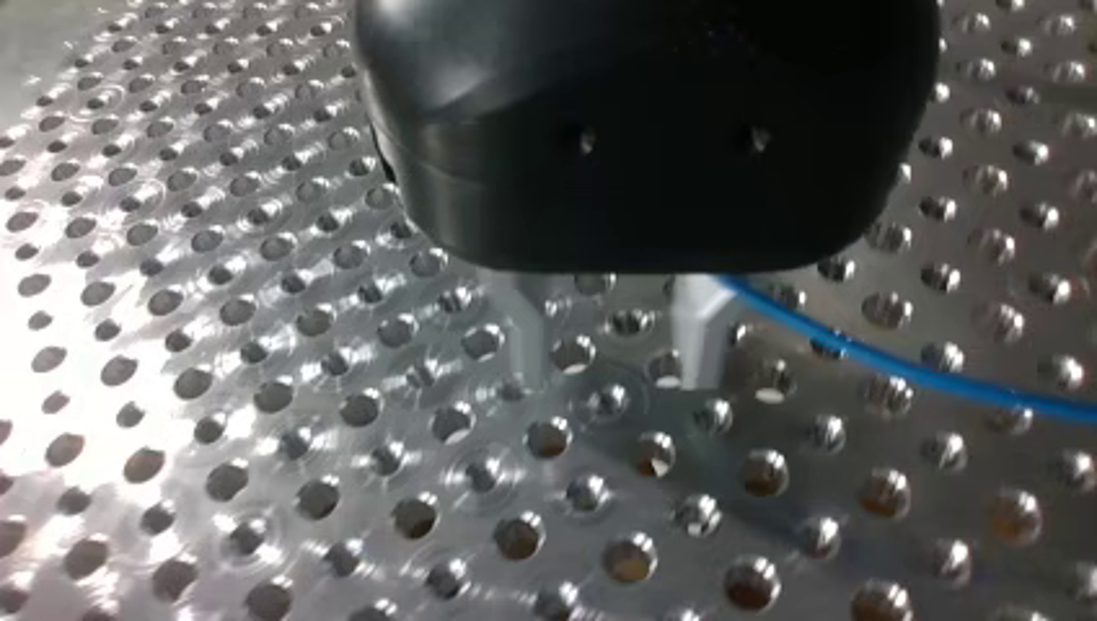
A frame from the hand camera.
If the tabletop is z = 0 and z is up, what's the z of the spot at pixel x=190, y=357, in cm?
0.0 cm.
